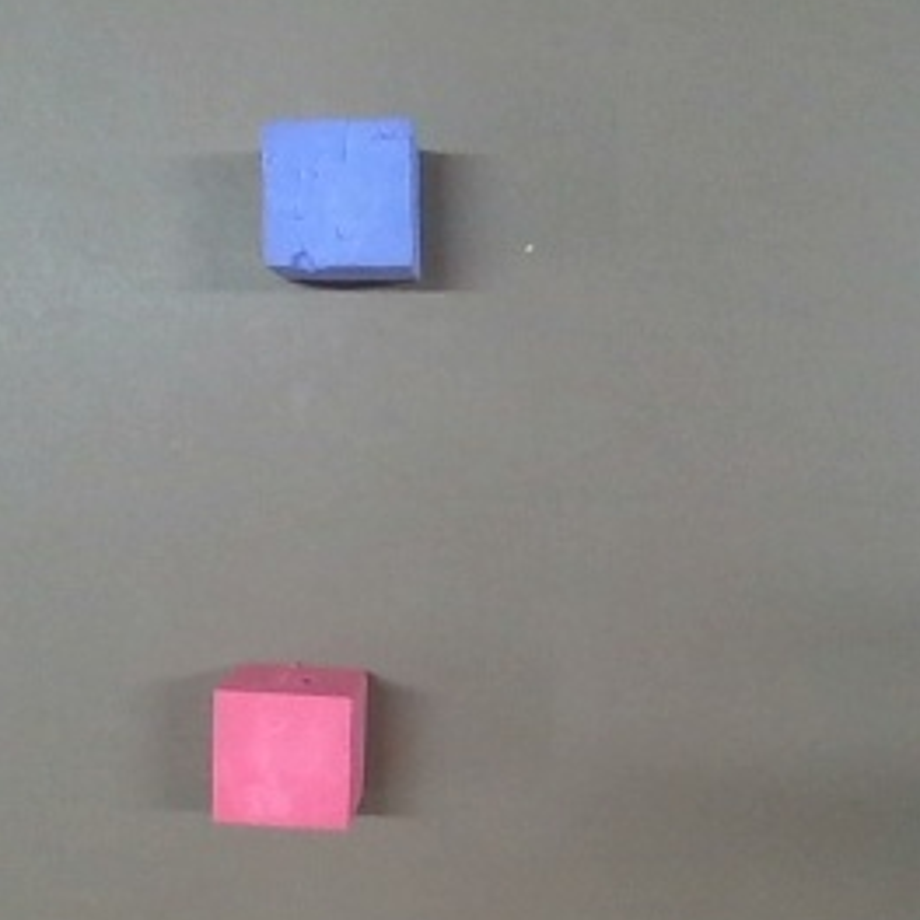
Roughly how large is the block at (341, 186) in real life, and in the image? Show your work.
True size ≈ 6.4 cm
Edge pixels: (341, 120), (341, 281)
Apparent size = 281 − 120 = 161 px
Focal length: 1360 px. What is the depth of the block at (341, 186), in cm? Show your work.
Depth = focal length × true size / apparent size = 1360 × 6.4 / 161 = 54.1 cm
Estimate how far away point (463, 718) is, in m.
0.638
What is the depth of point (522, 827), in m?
0.644
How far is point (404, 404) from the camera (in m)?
0.620
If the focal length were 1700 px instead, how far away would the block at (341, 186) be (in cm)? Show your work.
Depth = focal length × true size / apparent size = 1700 × 6.4 / 161 = 67.6 cm
